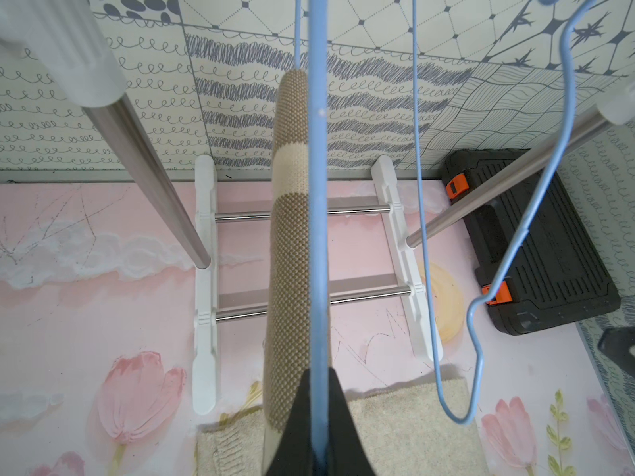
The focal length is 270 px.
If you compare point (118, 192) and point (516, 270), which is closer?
point (118, 192)

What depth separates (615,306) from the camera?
54.0cm

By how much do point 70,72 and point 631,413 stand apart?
993mm

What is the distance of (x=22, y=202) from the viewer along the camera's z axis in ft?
1.449

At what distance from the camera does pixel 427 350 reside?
460 mm

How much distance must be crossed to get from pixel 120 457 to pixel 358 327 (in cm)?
38.4

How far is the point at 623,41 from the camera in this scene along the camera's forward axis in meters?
0.408

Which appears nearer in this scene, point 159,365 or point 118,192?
point 159,365

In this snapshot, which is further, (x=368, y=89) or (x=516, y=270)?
(x=516, y=270)

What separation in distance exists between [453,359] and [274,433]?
0.500 meters

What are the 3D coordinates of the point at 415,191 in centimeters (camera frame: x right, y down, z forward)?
(23.0, -10.2, 62.2)

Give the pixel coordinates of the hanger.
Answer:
[319, 206]

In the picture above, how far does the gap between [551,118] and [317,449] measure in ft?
2.489

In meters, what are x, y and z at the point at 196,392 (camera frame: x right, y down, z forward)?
(-0.166, 0.198, 0.371)

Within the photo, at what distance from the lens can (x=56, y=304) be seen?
1.334ft

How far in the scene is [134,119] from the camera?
158 millimetres

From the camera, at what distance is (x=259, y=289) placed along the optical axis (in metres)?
0.476

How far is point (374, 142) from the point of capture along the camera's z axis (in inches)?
21.15
